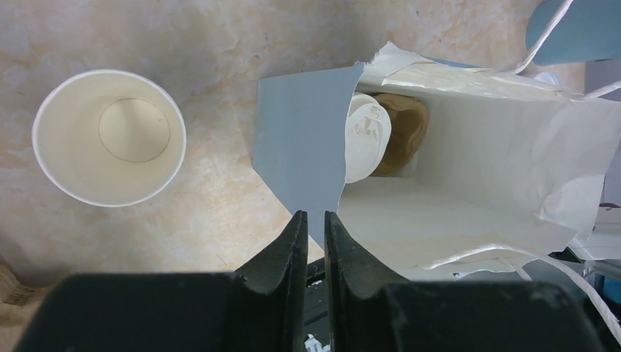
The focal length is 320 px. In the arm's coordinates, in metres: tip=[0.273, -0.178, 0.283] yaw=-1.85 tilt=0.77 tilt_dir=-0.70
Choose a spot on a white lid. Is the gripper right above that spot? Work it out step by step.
White lid: at (367, 124)
Spot straight below the gripper: (236, 155)
Offset right in the image ≈ 0.114 m
Offset up in the image ≈ 0.040 m
Image right, in the arm's axes = (cos(yaw), sin(yaw)) = (cos(-1.85), sin(-1.85)) = (-0.276, -0.961)
Image up, in the arm's axes = (-sin(yaw), cos(yaw)) = (0.961, -0.276)
Move = offset right × image right + offset up × image up = 0.114 × (-0.276, -0.961) + 0.040 × (0.961, -0.276) = (0.007, -0.121) m
New position = tip + move = (0.273, -0.178) + (0.007, -0.121) = (0.280, -0.299) m
Length of the move = √(0.007² + (-0.121)²) = 0.121 m
Lined up (within 0.02 m)? 0.121 ≥ 0.02, so no
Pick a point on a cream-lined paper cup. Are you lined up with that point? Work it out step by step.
Cream-lined paper cup: at (108, 127)
Spot straight below the gripper: (236, 155)
Offset right in the image ≈ -0.124 m
Offset up in the image ≈ 0.036 m
Image right, in the arm's axes = (cos(yaw), sin(yaw)) = (cos(-1.85), sin(-1.85)) = (-0.276, -0.961)
Image up, in the arm's axes = (-sin(yaw), cos(yaw)) = (0.961, -0.276)
Move = offset right × image right + offset up × image up = -0.124 × (-0.276, -0.961) + 0.036 × (0.961, -0.276) = (0.069, 0.109) m
New position = tip + move = (0.273, -0.178) + (0.069, 0.109) = (0.342, -0.069) m
Length of the move = √(0.069² + 0.109²) = 0.129 m
Lined up (within 0.02 m)? 0.129 ≥ 0.02, so no
